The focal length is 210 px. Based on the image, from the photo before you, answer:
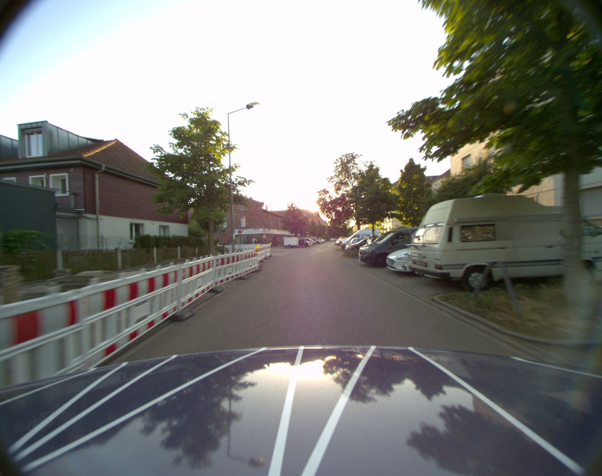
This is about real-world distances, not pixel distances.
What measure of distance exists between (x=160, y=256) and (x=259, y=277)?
910 cm

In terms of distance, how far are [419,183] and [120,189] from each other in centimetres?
2912

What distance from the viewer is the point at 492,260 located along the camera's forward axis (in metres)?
5.26

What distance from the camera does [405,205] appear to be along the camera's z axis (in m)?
26.2

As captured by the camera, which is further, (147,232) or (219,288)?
(147,232)

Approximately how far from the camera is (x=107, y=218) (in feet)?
41.7

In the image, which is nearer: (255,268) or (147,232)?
(255,268)

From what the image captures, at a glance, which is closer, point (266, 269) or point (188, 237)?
point (266, 269)

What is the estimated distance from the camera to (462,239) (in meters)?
5.34

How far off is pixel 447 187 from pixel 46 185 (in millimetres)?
24534

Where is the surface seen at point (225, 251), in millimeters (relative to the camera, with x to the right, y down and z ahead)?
(-8569, 1289, 23739)

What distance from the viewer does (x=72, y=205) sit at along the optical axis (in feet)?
38.0

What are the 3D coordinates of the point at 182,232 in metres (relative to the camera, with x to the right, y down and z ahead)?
(-10.92, -0.76, 19.30)

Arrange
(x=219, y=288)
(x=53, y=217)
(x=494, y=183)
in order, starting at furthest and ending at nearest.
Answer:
(x=53, y=217)
(x=219, y=288)
(x=494, y=183)

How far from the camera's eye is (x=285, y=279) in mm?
8824

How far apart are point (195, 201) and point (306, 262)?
24.9 ft

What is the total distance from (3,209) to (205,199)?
26.9ft

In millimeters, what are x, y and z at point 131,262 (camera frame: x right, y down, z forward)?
(-9639, 1266, 11962)

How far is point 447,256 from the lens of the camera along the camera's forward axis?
5.31 metres

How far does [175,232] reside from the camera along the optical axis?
1835 centimetres

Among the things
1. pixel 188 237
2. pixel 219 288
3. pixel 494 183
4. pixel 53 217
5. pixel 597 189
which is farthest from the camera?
pixel 188 237

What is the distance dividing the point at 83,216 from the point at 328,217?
2103 centimetres

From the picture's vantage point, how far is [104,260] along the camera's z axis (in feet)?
34.1
